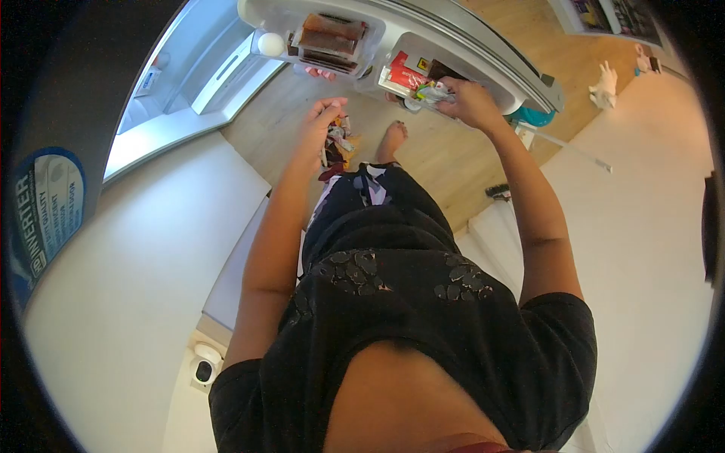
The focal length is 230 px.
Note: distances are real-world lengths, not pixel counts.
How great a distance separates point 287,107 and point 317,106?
838mm

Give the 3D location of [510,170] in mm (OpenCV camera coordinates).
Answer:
(217, -88, 287)

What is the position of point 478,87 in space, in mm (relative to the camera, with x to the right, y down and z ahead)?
(175, -218, 274)

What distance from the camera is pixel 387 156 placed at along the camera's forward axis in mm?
1089

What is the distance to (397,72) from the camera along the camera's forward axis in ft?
1.133

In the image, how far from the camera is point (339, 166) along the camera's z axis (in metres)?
0.359

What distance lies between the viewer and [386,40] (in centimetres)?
23.1

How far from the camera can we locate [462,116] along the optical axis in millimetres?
303

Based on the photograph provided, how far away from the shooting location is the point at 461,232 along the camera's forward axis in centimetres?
141.3

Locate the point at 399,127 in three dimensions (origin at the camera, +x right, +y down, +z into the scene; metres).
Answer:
(0.167, -0.491, 1.033)

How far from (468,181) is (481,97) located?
1121mm

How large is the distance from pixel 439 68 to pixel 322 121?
0.245 metres

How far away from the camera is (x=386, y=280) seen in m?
0.195

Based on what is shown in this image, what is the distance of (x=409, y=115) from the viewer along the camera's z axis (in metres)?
1.055

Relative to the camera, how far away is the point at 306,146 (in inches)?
12.10

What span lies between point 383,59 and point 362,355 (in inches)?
15.89
